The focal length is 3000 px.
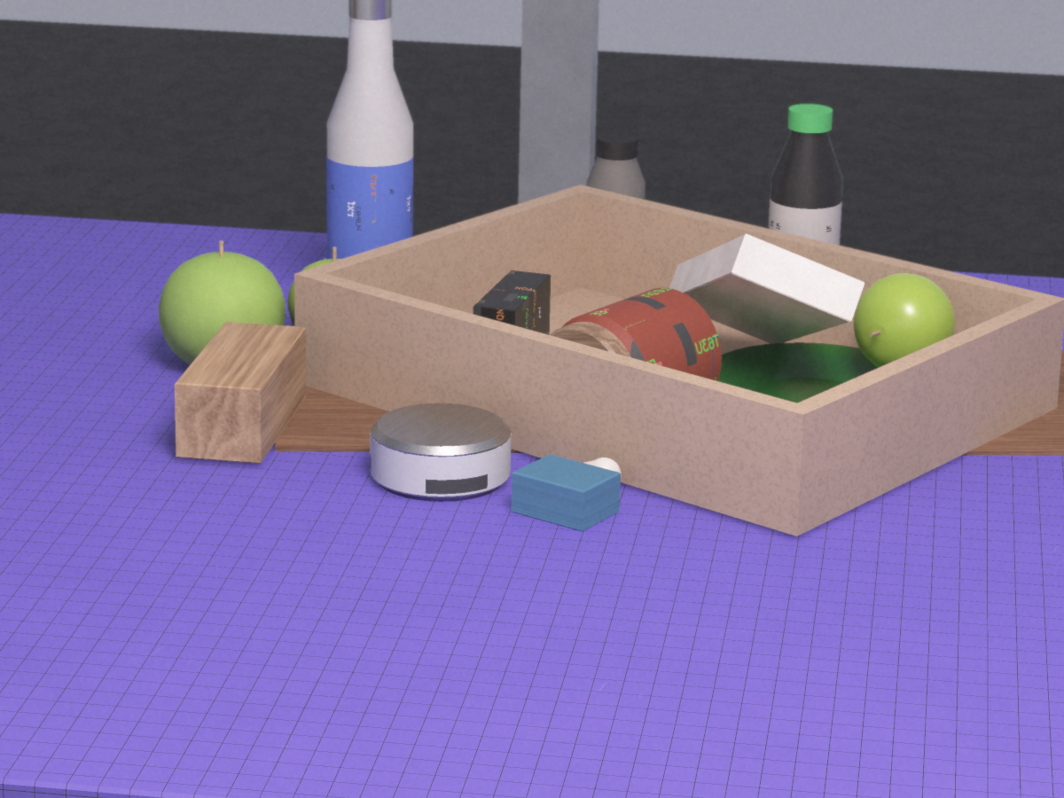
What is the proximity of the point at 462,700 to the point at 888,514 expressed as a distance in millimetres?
366

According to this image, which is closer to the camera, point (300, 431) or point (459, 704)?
point (459, 704)

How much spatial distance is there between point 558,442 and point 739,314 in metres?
0.192

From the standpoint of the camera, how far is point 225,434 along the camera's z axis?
182.8 cm

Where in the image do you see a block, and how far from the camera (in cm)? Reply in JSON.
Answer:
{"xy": [566, 492], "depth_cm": 174.3}

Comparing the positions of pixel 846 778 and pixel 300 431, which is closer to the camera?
pixel 846 778

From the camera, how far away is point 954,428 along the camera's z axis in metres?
1.857

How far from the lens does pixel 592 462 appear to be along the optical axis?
180.2cm

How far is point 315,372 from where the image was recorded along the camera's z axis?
1.960 metres

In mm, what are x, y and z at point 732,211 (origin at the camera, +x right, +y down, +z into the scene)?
(358, -335, 5347)

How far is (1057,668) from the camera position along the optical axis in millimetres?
1579

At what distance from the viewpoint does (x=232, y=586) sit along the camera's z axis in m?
1.658

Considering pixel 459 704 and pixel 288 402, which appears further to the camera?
pixel 288 402

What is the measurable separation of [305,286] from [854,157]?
3871 millimetres

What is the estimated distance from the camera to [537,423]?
72.69 inches

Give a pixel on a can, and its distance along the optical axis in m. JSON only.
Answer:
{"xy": [440, 452], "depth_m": 1.772}

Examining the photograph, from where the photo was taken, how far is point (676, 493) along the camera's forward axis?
1.789 metres

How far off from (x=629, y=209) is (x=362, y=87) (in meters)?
0.215

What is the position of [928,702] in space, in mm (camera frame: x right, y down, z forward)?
(203, 156, 1535)
